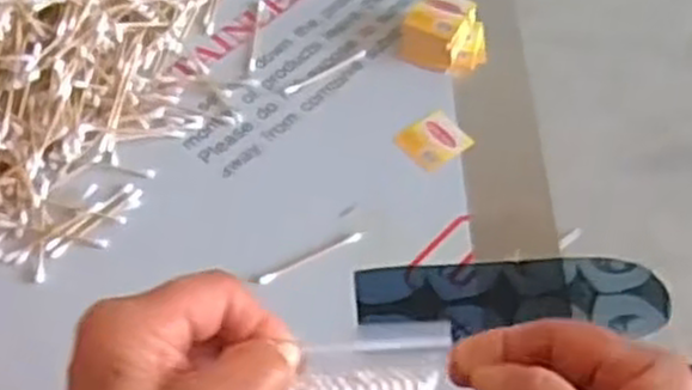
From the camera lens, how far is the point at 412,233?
0.590 m

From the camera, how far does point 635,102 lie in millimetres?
1332

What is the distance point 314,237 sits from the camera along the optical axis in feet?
1.958

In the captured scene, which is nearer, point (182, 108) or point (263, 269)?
point (263, 269)

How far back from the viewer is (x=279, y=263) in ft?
1.910

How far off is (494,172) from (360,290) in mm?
129

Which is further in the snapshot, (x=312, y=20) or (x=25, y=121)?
(x=312, y=20)

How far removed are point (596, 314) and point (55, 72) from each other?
39.5cm

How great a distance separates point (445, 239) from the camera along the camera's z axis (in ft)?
1.927

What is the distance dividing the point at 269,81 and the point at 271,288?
174 mm

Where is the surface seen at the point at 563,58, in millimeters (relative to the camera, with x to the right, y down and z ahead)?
(362, -227, 1513)

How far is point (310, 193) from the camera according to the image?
0.617 meters

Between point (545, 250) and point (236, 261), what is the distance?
0.200 metres

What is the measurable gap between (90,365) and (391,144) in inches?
14.82

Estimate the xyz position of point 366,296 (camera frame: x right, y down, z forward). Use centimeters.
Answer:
(1.3, 6.3, 56.7)

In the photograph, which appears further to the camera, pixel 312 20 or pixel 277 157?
pixel 312 20

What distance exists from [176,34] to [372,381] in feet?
1.413

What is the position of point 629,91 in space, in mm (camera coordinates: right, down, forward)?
(424, -154, 1355)

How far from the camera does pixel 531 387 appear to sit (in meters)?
0.314

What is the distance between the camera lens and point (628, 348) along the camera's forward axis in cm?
32.5

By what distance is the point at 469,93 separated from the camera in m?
0.656
